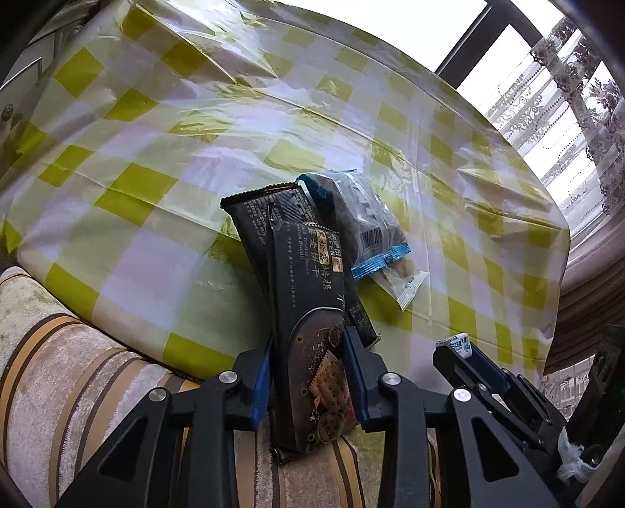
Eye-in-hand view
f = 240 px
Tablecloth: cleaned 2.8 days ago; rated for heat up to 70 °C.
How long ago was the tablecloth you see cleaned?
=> 2.8 days ago
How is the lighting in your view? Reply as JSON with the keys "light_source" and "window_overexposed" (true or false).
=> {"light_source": "daylight from the window", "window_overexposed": true}
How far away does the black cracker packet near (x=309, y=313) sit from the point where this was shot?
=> approx. 10.7 centimeters
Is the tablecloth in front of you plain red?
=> No, it isn't.
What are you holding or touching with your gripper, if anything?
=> A black snack packet
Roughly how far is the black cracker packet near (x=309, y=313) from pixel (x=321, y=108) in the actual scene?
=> approx. 32.3 centimeters
